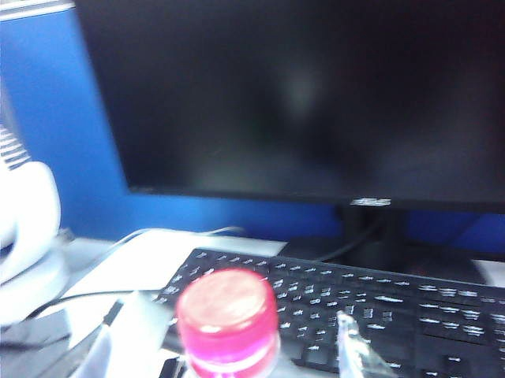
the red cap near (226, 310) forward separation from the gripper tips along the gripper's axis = 20 mm
